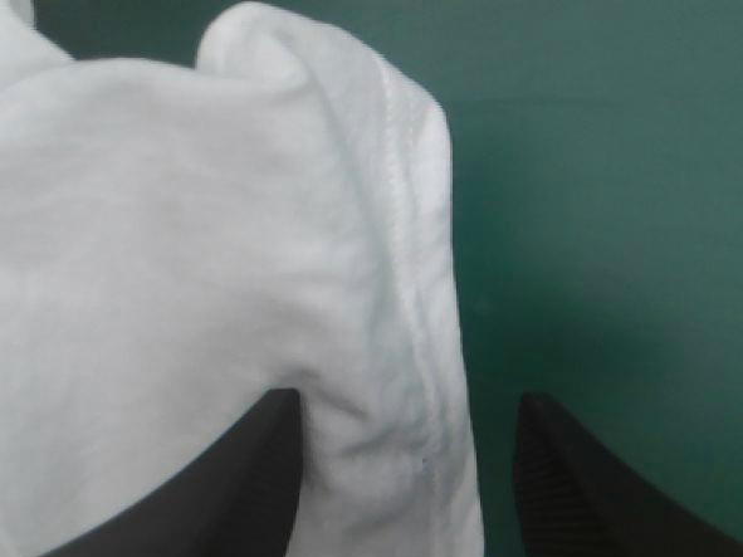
The TCP, moving up or down in the tool frame to center on the cloth at (224,229), needs to go 3.8 cm up.
Centering the tool tip on the cloth at (224,229) calls for a sideways translation of 3.6 cm left.
Moving straight along its axis, the tool tip reaches the level of the cloth at (224,229) after 1.5 cm.
